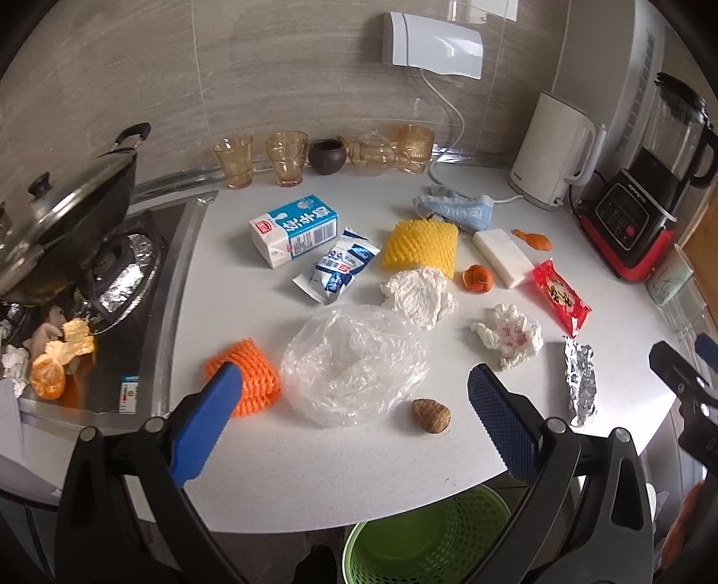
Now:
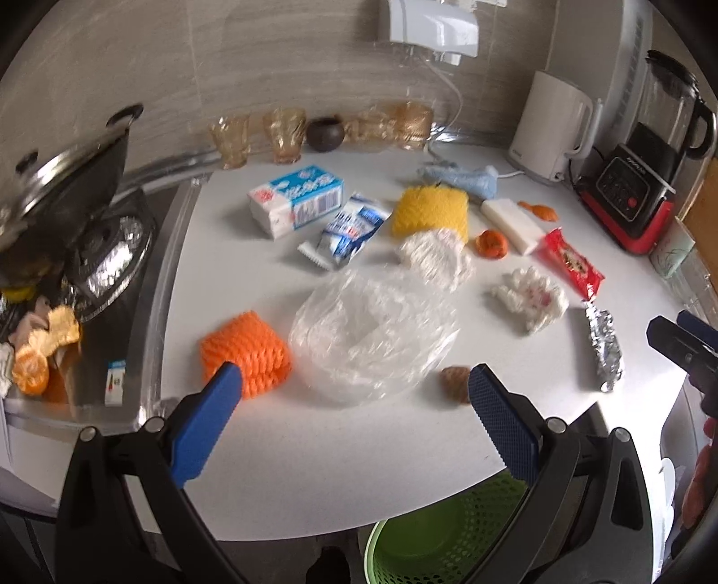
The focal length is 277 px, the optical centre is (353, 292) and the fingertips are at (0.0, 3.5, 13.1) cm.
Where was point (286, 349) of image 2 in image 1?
[277, 377]
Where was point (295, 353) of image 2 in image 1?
[285, 381]
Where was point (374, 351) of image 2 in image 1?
[352, 384]
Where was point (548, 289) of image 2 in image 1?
[525, 328]
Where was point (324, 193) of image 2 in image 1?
[320, 226]
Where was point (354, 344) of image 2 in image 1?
[335, 377]
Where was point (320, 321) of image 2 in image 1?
[307, 354]
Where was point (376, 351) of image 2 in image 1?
[353, 384]
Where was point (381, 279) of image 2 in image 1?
[363, 318]
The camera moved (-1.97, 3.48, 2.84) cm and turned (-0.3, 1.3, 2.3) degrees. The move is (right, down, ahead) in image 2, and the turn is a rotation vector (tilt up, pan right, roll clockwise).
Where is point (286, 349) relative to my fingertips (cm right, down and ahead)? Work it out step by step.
Match in image 1: (277, 377)
Lens distortion: too large to triangulate
Depth ≈ 20.3 cm
Right of the camera ≈ -5.1 cm
Down from the camera ≈ 4.4 cm
Offset = (right, down, depth) - fingertips = (-5.1, 4.4, 20.3) - (0.0, 3.5, 13.1) = (-5.1, 0.9, 7.2) cm
Between the fingers? no
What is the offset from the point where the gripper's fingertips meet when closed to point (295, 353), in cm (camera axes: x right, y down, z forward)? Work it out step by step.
Match in image 1: (285, 381)
Lens distortion: too large to triangulate
Depth ≈ 20.1 cm
Right of the camera ≈ -4.4 cm
Down from the camera ≈ 4.6 cm
Offset = (right, down, depth) - fingertips = (-4.4, 4.6, 20.1) - (0.0, 3.5, 13.1) = (-4.4, 1.1, 7.0) cm
Between the fingers? no
